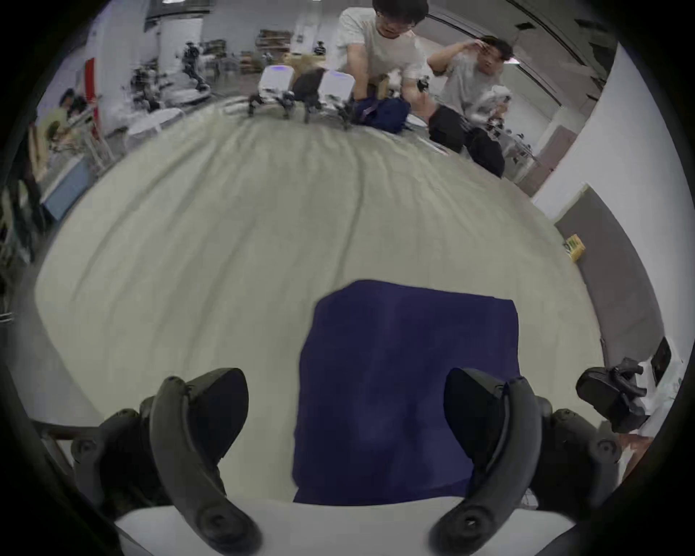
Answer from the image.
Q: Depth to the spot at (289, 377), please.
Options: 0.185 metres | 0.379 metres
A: 0.185 metres
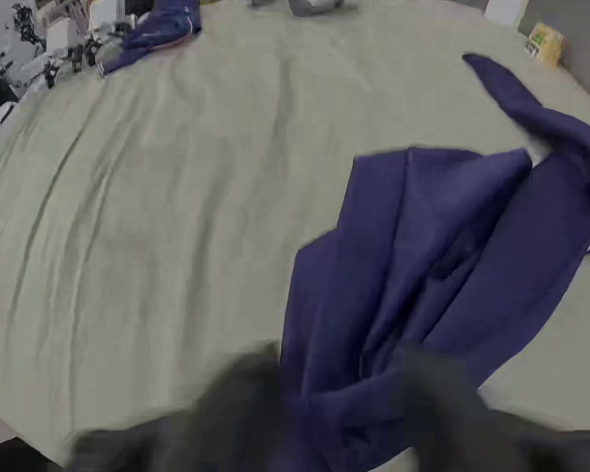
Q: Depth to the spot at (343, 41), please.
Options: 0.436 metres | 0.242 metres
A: 0.436 metres
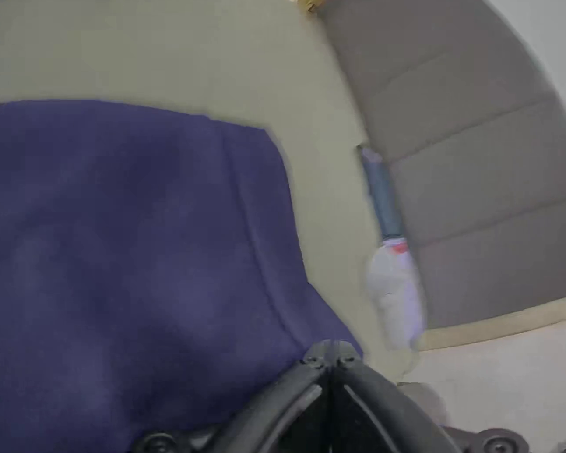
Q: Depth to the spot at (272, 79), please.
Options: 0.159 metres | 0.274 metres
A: 0.274 metres
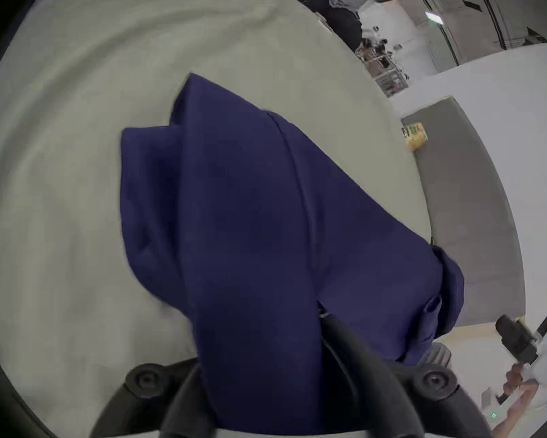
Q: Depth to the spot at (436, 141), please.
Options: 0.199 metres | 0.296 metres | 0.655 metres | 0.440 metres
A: 0.655 metres
